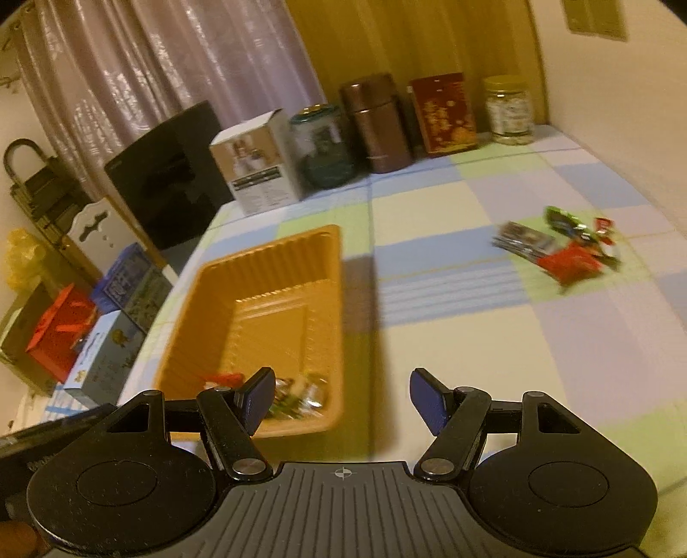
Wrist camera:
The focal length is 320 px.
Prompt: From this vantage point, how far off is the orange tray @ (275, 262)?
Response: 42.5 cm

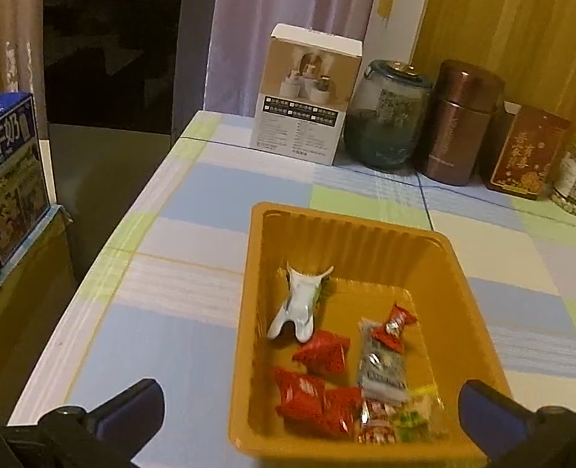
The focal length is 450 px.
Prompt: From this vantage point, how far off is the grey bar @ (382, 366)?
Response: 36.1 cm

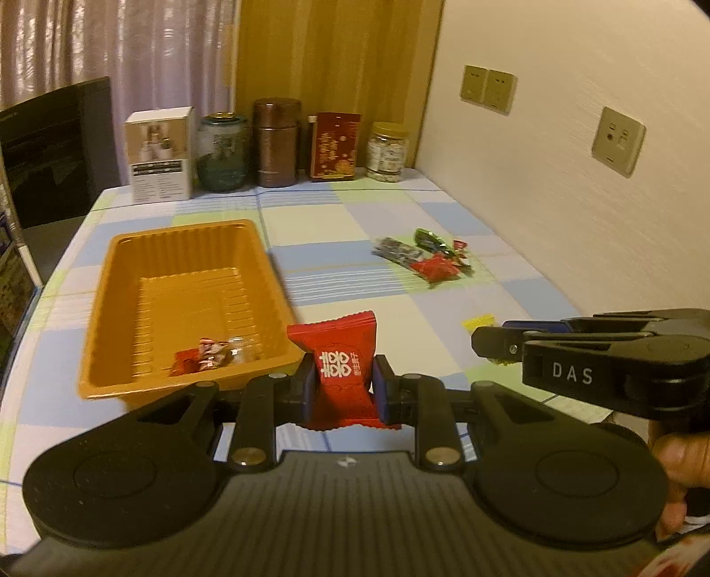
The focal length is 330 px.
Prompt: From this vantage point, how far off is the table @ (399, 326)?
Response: 41.4 cm

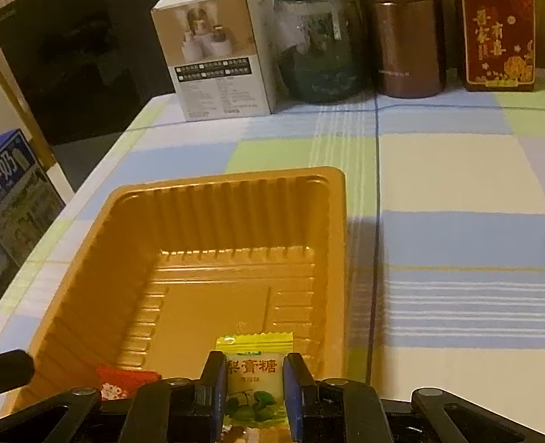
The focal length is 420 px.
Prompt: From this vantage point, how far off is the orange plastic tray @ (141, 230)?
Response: 39.1 cm

